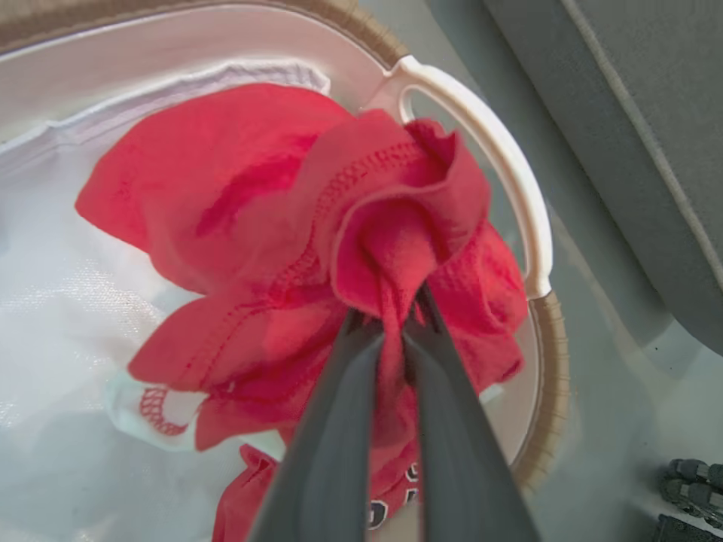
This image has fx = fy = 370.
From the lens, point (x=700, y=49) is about 19.1 cm away.
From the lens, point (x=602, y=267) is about 37.4 cm away.
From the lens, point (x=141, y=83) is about 13.9 cm away.
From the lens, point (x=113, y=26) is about 11.7 cm away.
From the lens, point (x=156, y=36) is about 12.6 cm away.
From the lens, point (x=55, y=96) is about 12.5 cm away.
